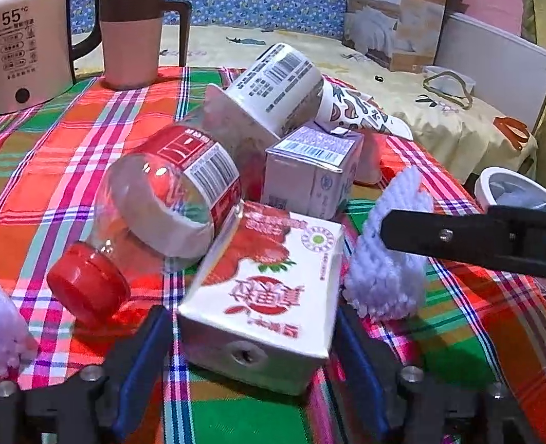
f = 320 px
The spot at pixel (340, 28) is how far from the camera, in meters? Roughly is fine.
1.38m

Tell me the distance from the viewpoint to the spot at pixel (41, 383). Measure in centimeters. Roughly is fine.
9cm

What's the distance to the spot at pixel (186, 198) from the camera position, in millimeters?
122mm

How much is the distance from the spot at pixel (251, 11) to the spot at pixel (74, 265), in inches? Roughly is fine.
59in

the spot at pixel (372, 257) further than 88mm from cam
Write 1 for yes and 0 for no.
1

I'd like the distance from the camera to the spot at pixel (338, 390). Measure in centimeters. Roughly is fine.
11cm

